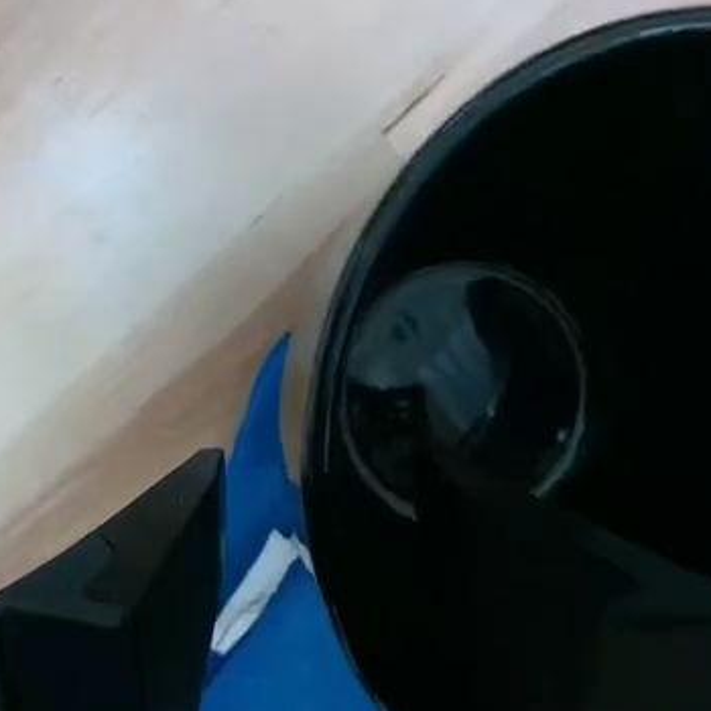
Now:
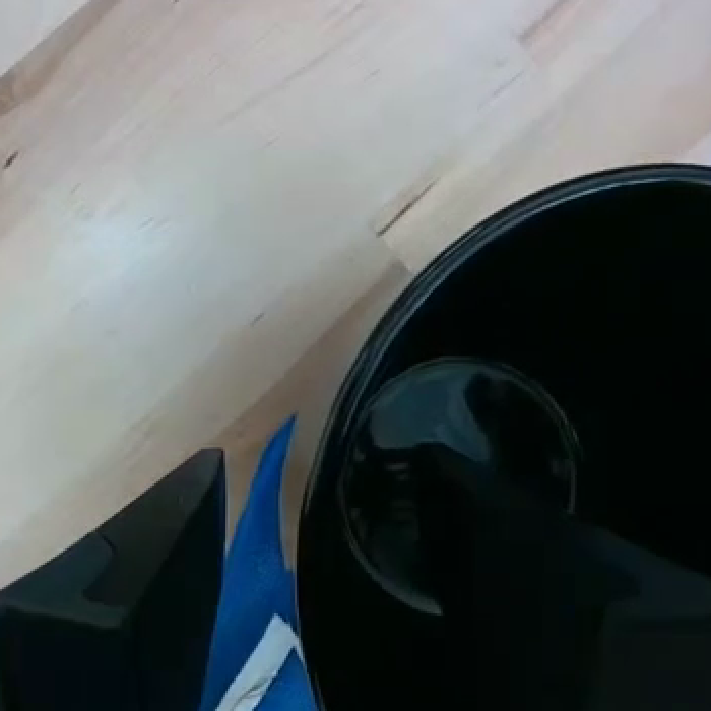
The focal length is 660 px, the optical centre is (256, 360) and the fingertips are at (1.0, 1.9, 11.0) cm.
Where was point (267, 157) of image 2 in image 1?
[265, 46]
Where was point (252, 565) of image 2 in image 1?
[254, 478]
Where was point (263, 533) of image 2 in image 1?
[263, 445]
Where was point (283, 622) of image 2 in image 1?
[283, 536]
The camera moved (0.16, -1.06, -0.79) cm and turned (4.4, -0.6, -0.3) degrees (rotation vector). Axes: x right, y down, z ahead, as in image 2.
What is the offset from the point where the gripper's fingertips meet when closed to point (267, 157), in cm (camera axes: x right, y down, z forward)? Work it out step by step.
In image 1: (265, 46)
Lens distortion: small
With the camera's turn undone = (265, 46) rotated by (-4.4, 0.6, 0.3) degrees = (273, 106)
Parallax in y = 106 − 157 = -51 px
Pixels from centre = 106 − 360 = -254 px
Depth = (focal length × move down − pixels from centre × move ahead) / parallax = (660 × (-1.06) − (-254) × (-0.79)) / (-51) = (-699.6 − 200.66) / (-51) = -900.26 / (-51) = 17.7 cm
Right of the camera = (x − centre x) × depth / focal length = (267 − 256) × 17.7 / 660 = 0.3 cm
Down from the camera = (y − centre y) × depth / focal length = (157 − 360) × 17.7 / 660 = -5.4 cm
From the fingertips = (right, down, depth) − fingertips = (0.3, -5.4, 17.7) − (1.0, 1.9, 11.0) = (-0.7, -7.3, 6.7) cm
Is that point where the fingertips would close? no
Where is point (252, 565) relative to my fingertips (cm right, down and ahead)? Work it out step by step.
In image 1: (254, 478)
Lens distortion: small
With the camera's turn undone = (254, 478) rotated by (-4.4, 0.6, 0.3) degrees = (260, 531)
Parallax in y = 531 − 565 = -34 px
Pixels from centre = 531 − 360 = 171 px
Depth = (focal length × move down − pixels from centre × move ahead) / parallax = (660 × (-1.06) − 171 × (-0.79)) / (-34) = (-699.6 − (-135.09)) / (-34) = -564.51 / (-34) = 16.6 cm
Right of the camera = (x − centre x) × depth / focal length = (252 − 256) × 16.6 / 660 = -0.1 cm
Down from the camera = (y − centre y) × depth / focal length = (565 − 360) × 16.6 / 660 = 5.2 cm
From the fingertips = (right, down, depth) − fingertips = (-0.1, 5.2, 16.6) − (1.0, 1.9, 11.0) = (-1.1, 3.3, 5.6) cm
Is that point where the fingertips would close? no
